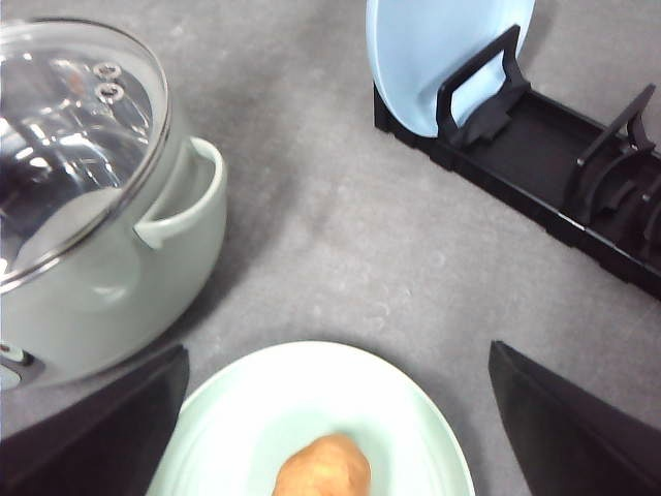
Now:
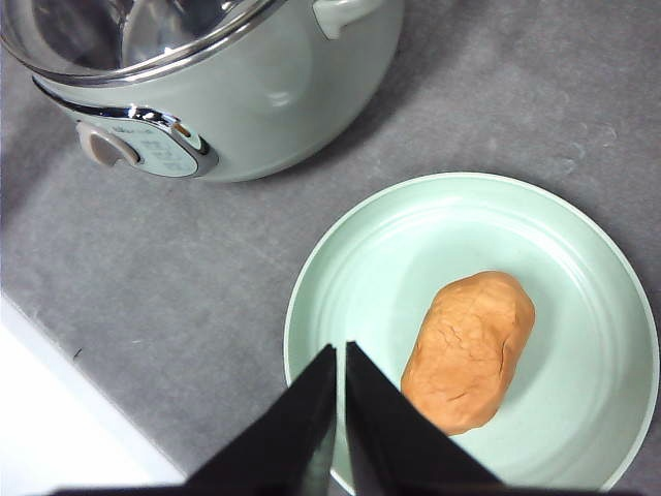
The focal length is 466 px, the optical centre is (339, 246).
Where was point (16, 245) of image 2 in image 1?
out of view
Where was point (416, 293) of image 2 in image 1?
[266, 468]
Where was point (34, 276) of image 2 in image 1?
out of view
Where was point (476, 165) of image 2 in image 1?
[306, 331]
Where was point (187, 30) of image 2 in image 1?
[12, 233]
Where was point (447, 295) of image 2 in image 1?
[288, 470]
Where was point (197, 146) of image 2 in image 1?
[18, 358]
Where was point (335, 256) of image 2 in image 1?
[179, 446]
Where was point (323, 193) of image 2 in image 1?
hidden
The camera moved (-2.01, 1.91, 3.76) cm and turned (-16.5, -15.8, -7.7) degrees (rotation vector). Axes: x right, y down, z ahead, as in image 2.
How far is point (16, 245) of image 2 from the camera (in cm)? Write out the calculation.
Same point in image 1: out of view, so can't triangulate
Depth ≈ 40.7 cm
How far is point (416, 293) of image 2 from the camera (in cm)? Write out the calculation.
Same point in image 1: (266, 468)
Lens distortion: small
Without the rotation = (266, 468) rotated by (16.5, 15.8, 7.7) degrees = (379, 316)
Parallax in x = 379 − 416 = -37 px
Pixels from centre = 379 − 339 = 40 px
Depth = (focal length × move right − pixels from centre × move ahead) / parallax = (466 × (-2.01) − 40 × 3.76) / (-37) = (-936.66 − 150.4) / (-37) = -1087.06 / (-37) = 29.4 cm
